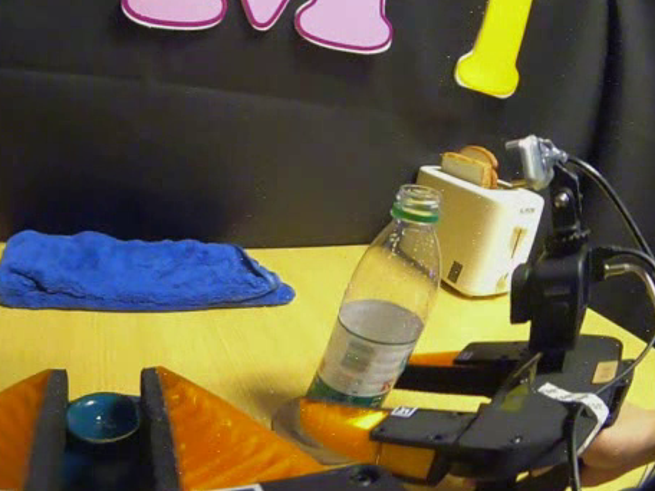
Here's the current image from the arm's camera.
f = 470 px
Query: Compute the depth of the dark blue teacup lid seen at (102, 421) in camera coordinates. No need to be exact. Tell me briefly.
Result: Roughly 12 centimeters from the viewpoint.
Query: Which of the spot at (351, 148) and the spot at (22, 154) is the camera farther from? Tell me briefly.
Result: That's the spot at (351, 148).
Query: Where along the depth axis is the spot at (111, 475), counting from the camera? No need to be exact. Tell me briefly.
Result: 10 centimeters, roughly.
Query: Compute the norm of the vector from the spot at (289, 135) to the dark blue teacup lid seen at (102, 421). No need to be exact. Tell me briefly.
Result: About 51 centimeters, straight-line.
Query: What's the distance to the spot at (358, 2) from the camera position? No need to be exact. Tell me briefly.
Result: Maybe 51 centimeters.
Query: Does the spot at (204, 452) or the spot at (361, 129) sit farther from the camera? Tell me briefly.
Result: The spot at (361, 129).
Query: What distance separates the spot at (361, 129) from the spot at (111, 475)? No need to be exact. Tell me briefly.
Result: 59 centimeters or so.
